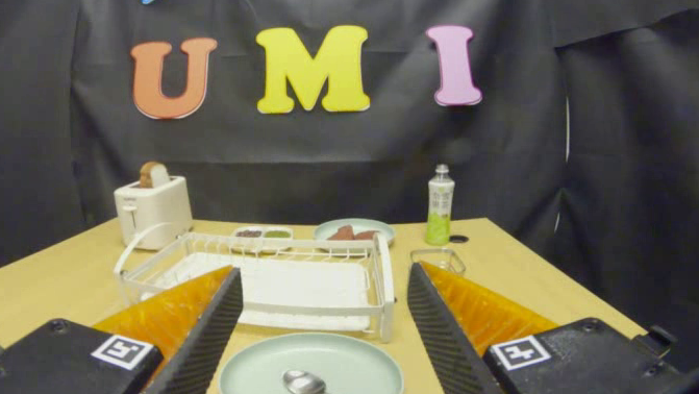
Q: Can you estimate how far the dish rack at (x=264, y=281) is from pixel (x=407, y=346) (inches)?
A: 11.6
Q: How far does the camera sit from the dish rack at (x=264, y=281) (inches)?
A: 23.0
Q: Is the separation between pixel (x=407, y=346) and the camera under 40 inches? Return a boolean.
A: True
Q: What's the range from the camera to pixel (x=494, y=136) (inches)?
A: 40.4
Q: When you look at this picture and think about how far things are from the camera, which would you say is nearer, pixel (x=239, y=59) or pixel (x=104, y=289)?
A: pixel (x=104, y=289)
